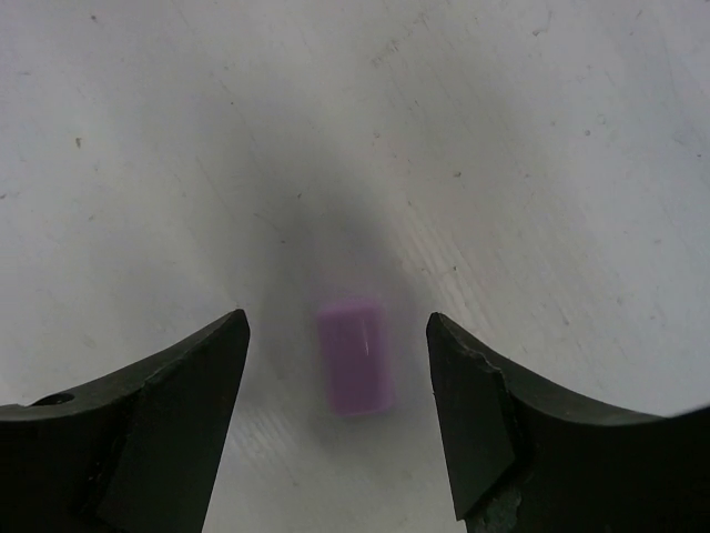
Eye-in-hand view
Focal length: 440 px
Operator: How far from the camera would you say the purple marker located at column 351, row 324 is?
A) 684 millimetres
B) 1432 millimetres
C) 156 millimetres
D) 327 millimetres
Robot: C)
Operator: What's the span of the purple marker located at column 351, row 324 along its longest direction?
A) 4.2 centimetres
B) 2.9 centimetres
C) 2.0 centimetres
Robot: A)
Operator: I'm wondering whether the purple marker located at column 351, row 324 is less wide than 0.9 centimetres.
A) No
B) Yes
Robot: A)
